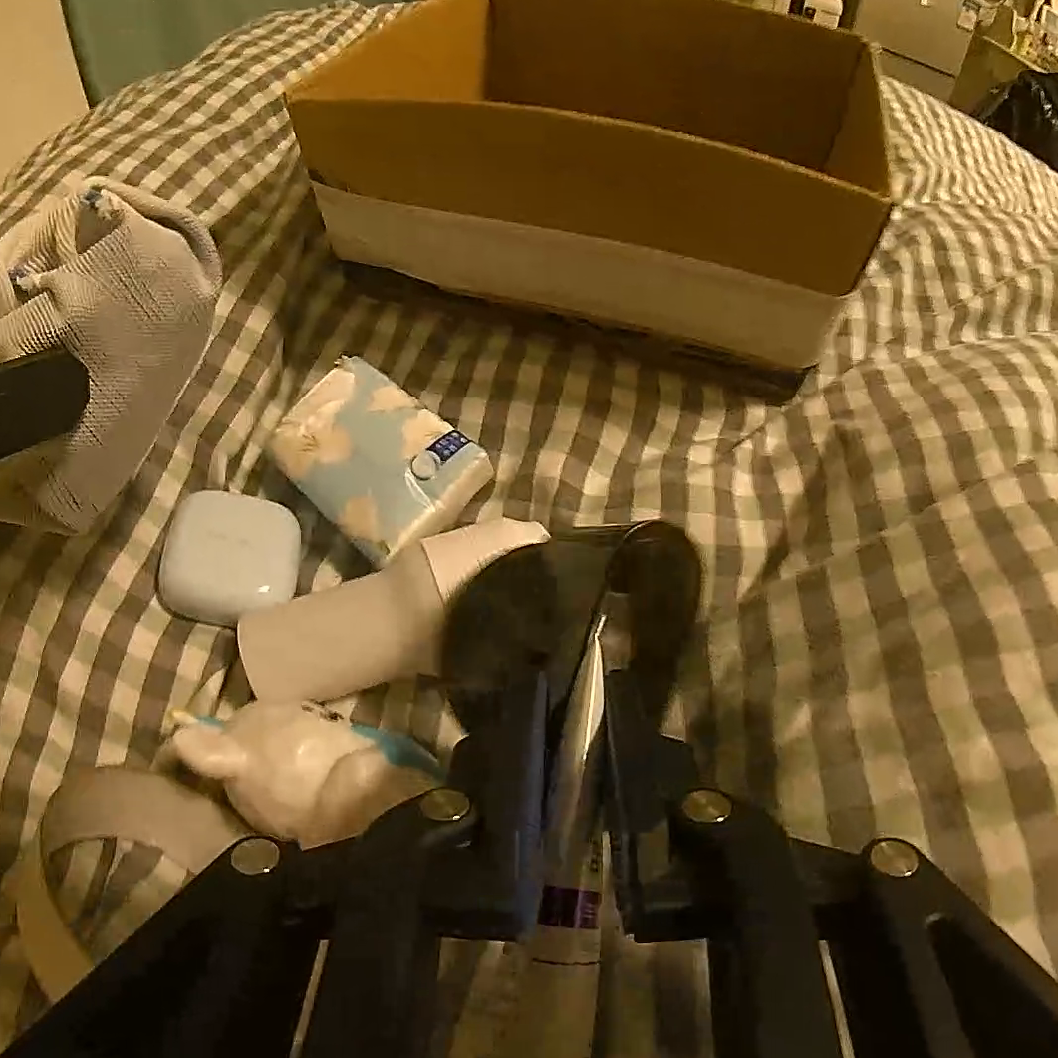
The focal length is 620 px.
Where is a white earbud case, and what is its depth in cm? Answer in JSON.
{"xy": [228, 557], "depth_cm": 17.9}
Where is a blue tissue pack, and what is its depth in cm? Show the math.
Position in the image: (382, 454)
Edge pixels: (327, 519), (424, 408)
Size in pixels = √((424 - 327)² + (519 - 408)²) = 147 px
Actual size ≈ 5.0 cm
Distance = focal length × actual size / size in pixels = 620 × 5.0 / 147 = 21.1 cm
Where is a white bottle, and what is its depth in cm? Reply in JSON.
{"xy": [364, 627], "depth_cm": 16.2}
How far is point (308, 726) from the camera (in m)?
0.14
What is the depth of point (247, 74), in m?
0.25
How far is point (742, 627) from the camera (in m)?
0.16
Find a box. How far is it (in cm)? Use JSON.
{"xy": [602, 157], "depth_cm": 16.5}
